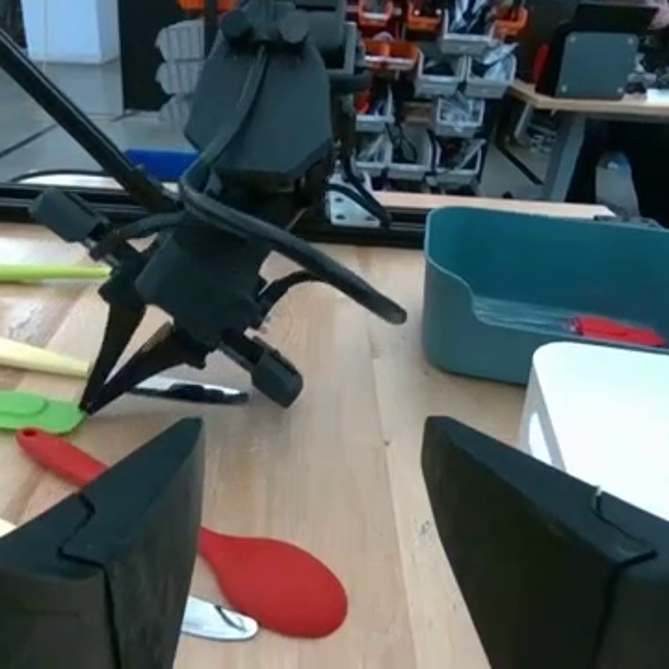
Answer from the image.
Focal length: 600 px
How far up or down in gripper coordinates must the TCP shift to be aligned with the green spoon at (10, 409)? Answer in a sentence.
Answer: Shift 11.5 centimeters down.
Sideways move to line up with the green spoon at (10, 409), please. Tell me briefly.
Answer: Should be 15.9 centimeters to the left.
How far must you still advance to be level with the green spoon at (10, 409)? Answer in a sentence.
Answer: It's 22.8 centimeters.
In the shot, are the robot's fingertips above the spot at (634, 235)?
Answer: No.
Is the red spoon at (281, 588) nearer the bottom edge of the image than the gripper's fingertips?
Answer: Yes.
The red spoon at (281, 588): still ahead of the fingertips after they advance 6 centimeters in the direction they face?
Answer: yes
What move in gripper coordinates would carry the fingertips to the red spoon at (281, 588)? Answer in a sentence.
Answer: The gripper should go 0.2 centimeters to the right, 14.4 centimeters down and 11.4 centimeters forward.
